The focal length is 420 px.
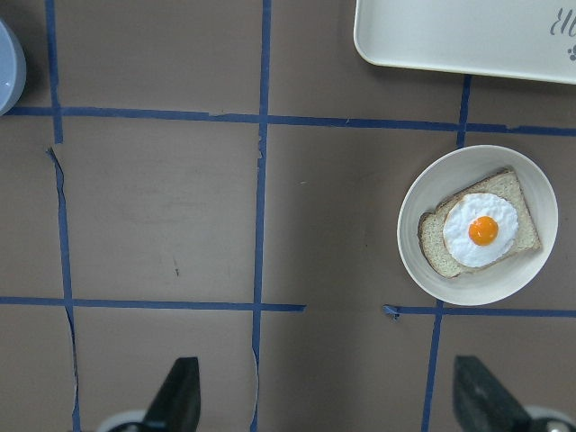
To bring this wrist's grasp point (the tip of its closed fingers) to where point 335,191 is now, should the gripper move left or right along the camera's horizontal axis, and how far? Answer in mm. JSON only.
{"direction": "right", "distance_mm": 43}

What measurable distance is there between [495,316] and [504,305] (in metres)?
0.019

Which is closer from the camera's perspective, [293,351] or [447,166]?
[447,166]

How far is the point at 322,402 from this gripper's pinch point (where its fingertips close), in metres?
0.457

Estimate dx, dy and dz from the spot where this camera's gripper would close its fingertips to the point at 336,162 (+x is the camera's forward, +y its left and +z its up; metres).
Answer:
(0.347, -0.043, 0.125)

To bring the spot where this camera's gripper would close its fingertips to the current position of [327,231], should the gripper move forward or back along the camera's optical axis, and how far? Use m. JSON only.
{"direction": "forward", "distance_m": 0.364}

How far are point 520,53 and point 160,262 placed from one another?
50.0cm

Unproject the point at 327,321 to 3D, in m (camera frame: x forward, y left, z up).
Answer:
(0.548, -0.048, -0.137)

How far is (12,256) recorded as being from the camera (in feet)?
1.691

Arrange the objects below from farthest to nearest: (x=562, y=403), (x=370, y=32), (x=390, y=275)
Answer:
(x=562, y=403) > (x=390, y=275) > (x=370, y=32)

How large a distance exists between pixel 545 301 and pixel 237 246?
416 millimetres

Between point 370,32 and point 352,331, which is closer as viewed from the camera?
point 370,32

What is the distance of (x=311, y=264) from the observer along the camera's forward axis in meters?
0.532

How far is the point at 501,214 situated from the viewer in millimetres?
499

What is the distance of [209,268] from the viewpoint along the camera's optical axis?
528mm

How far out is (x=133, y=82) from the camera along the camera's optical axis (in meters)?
0.480

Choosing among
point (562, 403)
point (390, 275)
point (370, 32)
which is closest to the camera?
point (370, 32)

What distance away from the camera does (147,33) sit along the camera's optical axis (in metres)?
0.471

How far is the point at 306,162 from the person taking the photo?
0.506 metres

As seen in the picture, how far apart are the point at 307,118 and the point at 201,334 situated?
307 millimetres

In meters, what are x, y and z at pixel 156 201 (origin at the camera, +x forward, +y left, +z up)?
(0.509, 0.164, 0.020)

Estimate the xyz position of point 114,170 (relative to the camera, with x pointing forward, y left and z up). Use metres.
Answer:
(0.499, 0.210, 0.056)

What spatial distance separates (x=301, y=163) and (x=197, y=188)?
13.0 cm

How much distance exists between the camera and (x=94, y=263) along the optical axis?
0.521 meters

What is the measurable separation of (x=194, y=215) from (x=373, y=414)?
0.366 m

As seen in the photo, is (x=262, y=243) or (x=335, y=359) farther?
(x=335, y=359)

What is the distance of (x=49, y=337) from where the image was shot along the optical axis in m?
0.539
